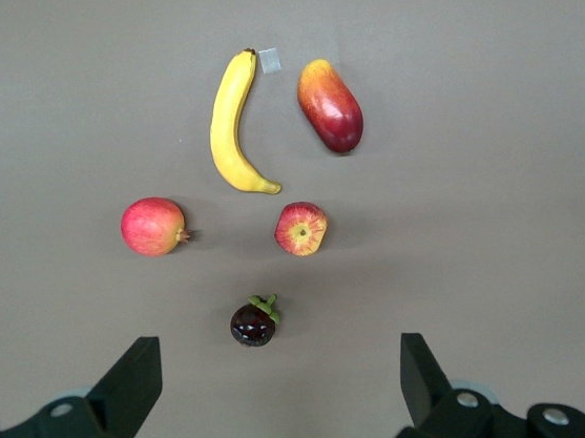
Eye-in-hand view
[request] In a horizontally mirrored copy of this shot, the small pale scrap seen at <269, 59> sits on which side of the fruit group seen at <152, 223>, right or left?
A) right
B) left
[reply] B)
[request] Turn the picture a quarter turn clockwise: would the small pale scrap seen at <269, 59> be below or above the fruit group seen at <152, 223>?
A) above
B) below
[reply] B)
